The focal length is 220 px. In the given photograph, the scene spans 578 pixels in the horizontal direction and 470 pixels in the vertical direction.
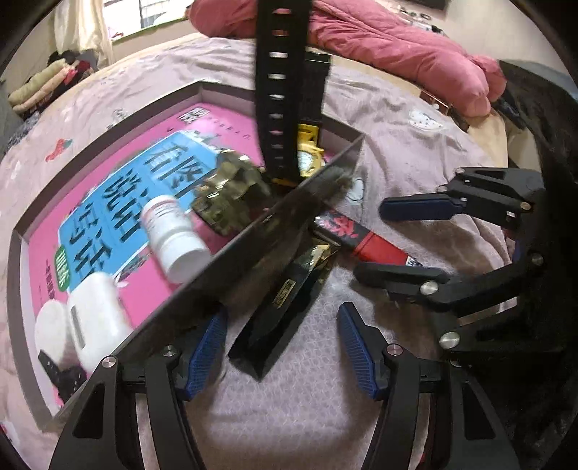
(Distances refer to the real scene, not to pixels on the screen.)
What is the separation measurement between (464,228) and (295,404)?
0.602ft

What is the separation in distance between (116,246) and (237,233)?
0.10 m

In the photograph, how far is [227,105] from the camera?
8.23 inches

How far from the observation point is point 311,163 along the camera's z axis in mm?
136

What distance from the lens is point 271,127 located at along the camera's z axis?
7.3 centimetres

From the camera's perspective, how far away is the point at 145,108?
182mm

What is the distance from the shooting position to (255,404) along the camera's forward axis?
93 mm

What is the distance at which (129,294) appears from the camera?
108 mm

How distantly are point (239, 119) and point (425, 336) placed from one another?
0.790 ft

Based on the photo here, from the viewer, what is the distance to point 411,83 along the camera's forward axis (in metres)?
0.37

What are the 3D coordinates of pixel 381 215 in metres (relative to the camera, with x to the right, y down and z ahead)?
(0.069, -0.024, 0.149)

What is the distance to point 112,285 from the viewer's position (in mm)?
98

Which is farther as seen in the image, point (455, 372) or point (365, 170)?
point (365, 170)

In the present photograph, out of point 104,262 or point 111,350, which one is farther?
point 104,262

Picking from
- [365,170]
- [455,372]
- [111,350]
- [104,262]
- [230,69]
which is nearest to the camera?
[455,372]

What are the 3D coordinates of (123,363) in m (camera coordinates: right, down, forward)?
(-0.073, 0.052, 0.071)

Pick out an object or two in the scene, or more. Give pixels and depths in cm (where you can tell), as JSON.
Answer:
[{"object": "white pill bottle", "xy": [173, 235], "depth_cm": 10.0}, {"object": "greenish round knob", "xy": [231, 195], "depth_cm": 10.1}, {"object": "white earbud case", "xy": [96, 318]}]

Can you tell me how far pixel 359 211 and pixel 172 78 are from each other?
0.46 m
